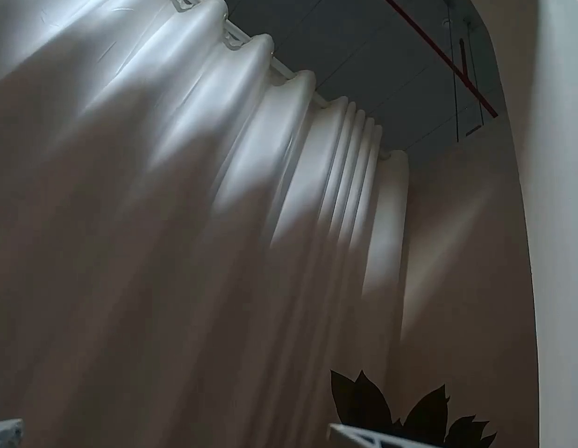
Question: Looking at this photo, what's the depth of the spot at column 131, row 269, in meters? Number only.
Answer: 0.98

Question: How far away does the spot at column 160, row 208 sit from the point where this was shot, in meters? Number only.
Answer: 1.14

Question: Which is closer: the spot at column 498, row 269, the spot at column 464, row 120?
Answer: spot at column 498, row 269

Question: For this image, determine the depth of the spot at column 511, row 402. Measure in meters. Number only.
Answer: 1.22

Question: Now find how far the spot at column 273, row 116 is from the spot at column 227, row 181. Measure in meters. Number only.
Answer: 0.41

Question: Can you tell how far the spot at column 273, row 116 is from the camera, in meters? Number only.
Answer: 1.72

